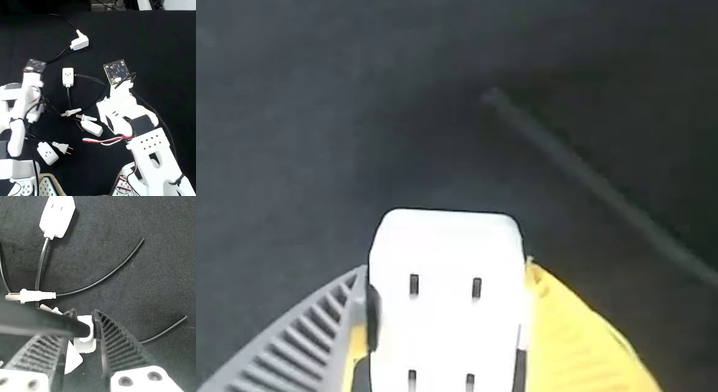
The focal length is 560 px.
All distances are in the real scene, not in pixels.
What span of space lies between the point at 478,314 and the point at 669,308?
0.048 metres

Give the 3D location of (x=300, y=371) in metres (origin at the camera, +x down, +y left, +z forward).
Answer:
(0.029, 0.025, 0.090)

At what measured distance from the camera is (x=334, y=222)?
125 millimetres

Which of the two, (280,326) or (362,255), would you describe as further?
(362,255)

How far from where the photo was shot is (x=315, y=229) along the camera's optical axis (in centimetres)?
12.6

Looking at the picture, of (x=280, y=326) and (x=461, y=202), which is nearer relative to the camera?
(x=280, y=326)

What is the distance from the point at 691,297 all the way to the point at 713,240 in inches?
0.55

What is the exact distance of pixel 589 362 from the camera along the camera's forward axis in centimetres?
9.7

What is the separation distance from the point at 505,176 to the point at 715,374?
0.069 m

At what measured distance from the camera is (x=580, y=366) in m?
0.097

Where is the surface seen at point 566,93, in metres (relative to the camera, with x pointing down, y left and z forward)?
(-0.021, -0.022, 0.117)

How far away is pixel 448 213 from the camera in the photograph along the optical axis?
12.0cm

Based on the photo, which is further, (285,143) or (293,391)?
(285,143)

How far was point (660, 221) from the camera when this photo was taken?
0.125 m

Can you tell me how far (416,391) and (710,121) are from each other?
8.2 centimetres

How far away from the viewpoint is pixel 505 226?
4.42 inches

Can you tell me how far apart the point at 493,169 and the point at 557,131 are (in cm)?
1.5

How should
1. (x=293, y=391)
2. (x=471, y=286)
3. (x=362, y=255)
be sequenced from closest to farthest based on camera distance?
(x=293, y=391) < (x=471, y=286) < (x=362, y=255)

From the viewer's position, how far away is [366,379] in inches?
5.40

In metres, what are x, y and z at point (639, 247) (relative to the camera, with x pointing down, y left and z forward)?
(0.011, -0.040, 0.127)

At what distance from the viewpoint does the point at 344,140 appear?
0.120 m

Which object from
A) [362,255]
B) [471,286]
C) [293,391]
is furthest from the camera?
[362,255]
